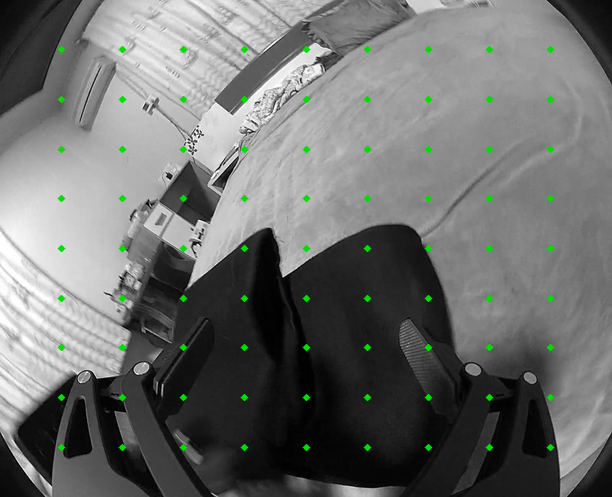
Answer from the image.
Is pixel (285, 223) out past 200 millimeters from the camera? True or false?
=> true
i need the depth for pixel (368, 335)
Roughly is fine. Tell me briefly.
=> Close to 143 millimeters.
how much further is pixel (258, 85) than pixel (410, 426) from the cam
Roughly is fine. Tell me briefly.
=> 1249 millimeters more distance.
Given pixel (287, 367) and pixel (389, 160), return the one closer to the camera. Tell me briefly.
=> That's pixel (287, 367).
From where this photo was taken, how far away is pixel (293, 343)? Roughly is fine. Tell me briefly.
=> Close to 173 millimeters.
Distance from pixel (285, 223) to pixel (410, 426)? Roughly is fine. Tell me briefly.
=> 306 millimeters or so.
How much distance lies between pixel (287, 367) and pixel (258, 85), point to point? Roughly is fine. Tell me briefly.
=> They're about 1788 millimeters apart.
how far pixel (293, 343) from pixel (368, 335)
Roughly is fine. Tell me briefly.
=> Straight line: 61 millimeters.
